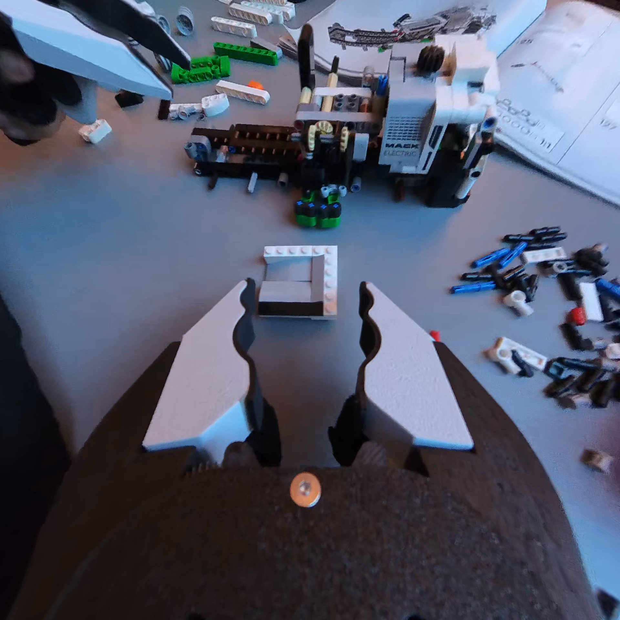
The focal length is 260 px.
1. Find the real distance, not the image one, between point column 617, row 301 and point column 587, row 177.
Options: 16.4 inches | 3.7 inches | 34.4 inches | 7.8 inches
3.7 inches
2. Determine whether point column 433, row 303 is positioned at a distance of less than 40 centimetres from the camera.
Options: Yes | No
Yes
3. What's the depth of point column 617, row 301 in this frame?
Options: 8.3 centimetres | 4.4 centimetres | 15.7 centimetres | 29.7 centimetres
15.7 centimetres
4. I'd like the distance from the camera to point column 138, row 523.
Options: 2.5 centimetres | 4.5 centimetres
4.5 centimetres
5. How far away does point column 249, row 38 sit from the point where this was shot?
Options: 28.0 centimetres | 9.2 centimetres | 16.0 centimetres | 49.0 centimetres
28.0 centimetres
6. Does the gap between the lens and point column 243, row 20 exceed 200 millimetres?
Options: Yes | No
Yes
